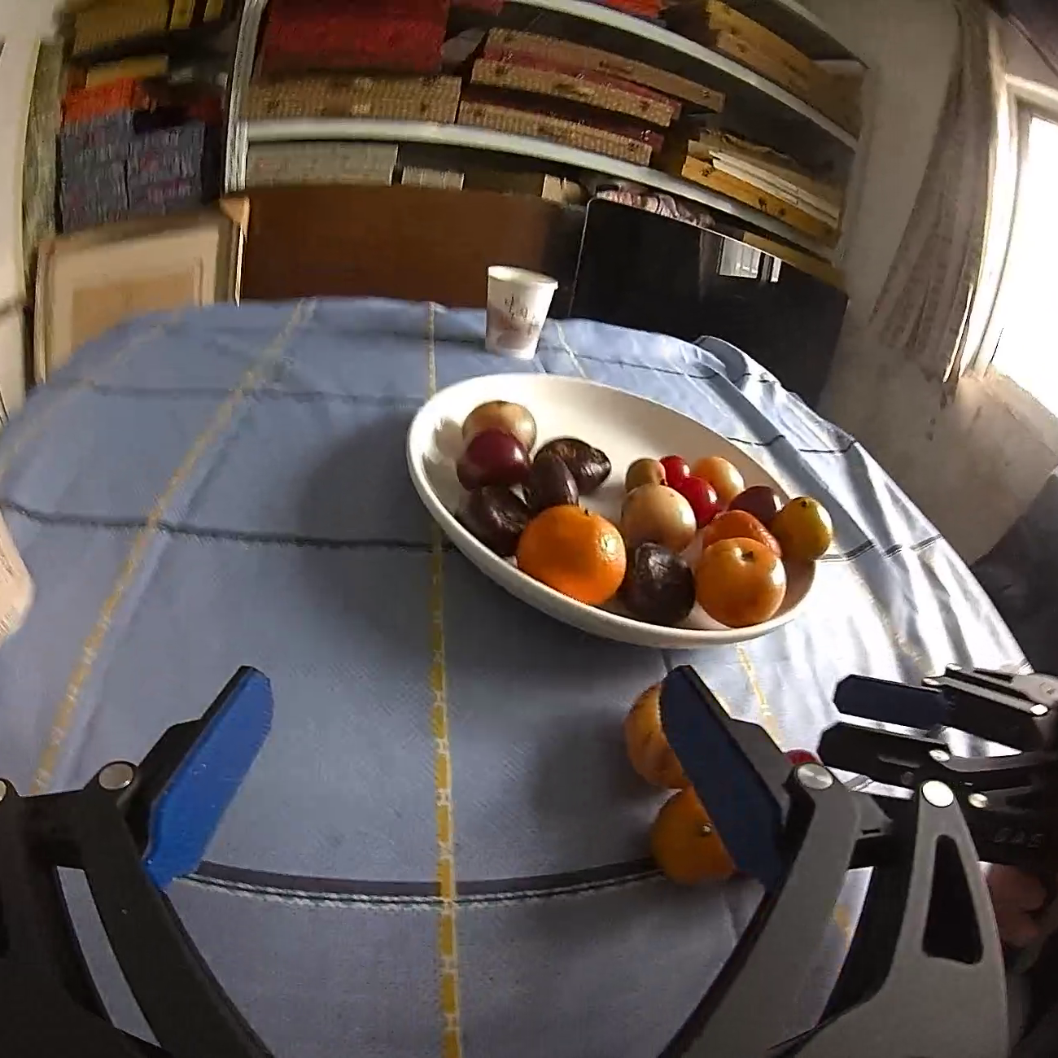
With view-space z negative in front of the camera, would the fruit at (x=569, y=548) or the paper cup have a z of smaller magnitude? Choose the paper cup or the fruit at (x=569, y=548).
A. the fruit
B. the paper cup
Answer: A
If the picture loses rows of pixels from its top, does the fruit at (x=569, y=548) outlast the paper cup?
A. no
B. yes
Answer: B
